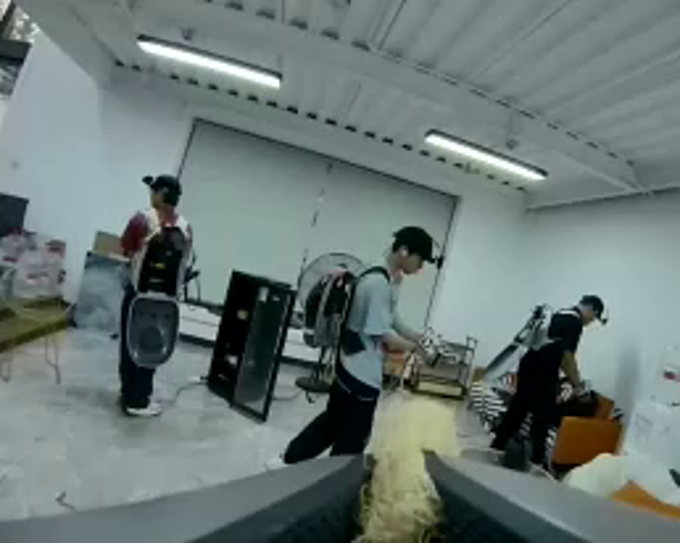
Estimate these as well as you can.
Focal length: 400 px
1. So how far away from us is the point at (357, 127) in this picture?
A) 2.31 m B) 4.56 m C) 9.02 m
B)
2. How far is the point at (647, 17) from where the picture was taken?
A) 0.79 m B) 1.44 m
B)
3. If I'm looking through this camera, how far away is the point at (193, 349)?
A) 6.67 m B) 4.41 m
B)
4. Which is more close to camera, the point at (146, 441) or the point at (246, 109)?
A) the point at (146, 441) B) the point at (246, 109)
A)
5. does the point at (127, 14) exceed 1.5 m in distance from the camera
A) No B) Yes
B)
6. Given 2 m, is the point at (146, 96) nearer the camera than that?
A) No B) Yes
A)
